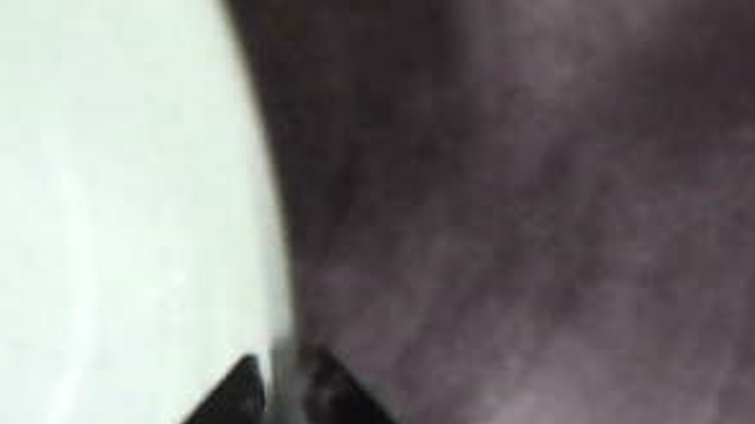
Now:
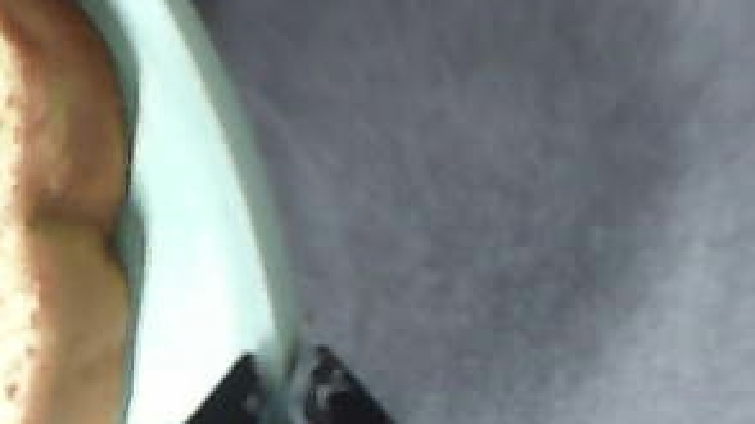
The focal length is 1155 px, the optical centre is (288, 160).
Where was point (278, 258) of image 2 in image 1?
moved
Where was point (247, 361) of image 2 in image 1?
on the gripper
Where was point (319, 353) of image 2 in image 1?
on the gripper
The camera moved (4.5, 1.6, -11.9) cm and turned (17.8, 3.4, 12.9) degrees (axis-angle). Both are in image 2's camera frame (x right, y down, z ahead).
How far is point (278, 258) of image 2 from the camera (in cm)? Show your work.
Same point in image 1: it moved, so can't triangulate
Depth by eye ~ 12.9 cm
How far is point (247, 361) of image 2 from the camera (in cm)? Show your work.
Same point in image 1: it moves with the camera, so can't triangulate
Depth by eye ~ 12.7 cm
